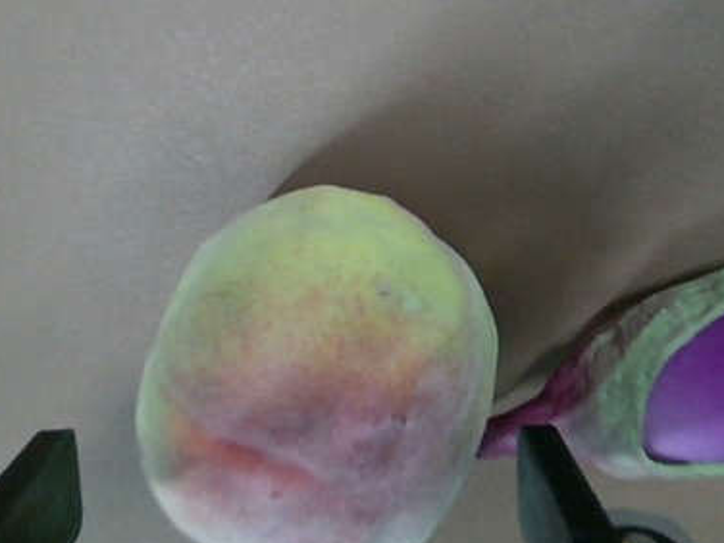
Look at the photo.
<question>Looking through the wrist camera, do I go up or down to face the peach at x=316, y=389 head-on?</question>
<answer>up</answer>
